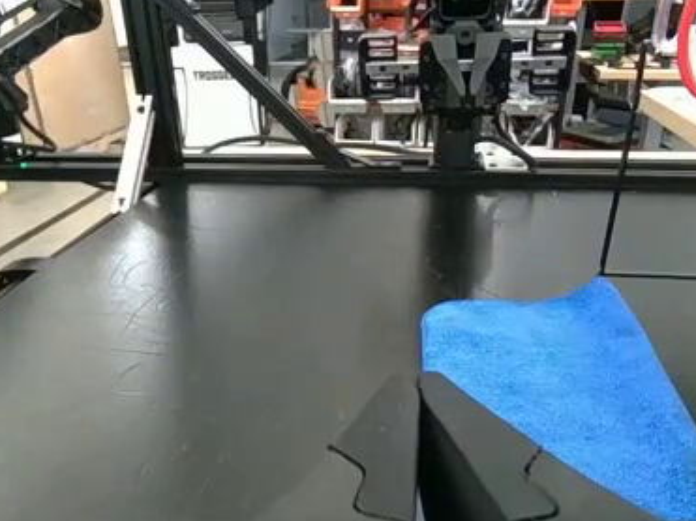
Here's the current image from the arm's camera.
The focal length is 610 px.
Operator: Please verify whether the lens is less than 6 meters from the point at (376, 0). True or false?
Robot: true
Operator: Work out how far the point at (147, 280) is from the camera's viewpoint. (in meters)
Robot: The camera is 0.510 meters from the point at (147, 280).
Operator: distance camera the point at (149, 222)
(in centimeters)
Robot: That's 63.7 centimeters.
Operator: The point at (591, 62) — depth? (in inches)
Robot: Depth: 93.3 inches.
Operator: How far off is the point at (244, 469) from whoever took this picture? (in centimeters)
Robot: Close to 30.7 centimeters.
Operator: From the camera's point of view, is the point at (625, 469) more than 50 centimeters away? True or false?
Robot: false
